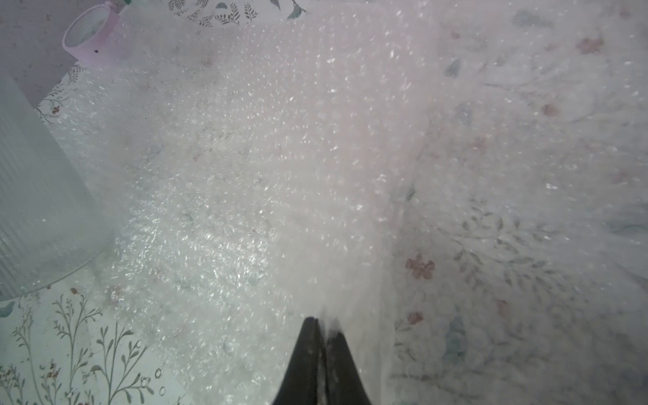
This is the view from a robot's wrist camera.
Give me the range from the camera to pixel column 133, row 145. The camera is 27.0 cm from pixel column 133, row 145.
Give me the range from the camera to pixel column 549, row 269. The camera is 14.3 cm from pixel column 549, row 269.
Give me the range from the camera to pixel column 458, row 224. The camera is 16.2 cm from pixel column 458, row 224.
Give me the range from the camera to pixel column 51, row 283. The camera is 23.1 cm from pixel column 51, row 283.
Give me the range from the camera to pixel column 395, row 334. The camera is 15.0 cm from pixel column 395, row 334.
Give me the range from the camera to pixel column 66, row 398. The camera is 18.8 cm from pixel column 66, row 398.
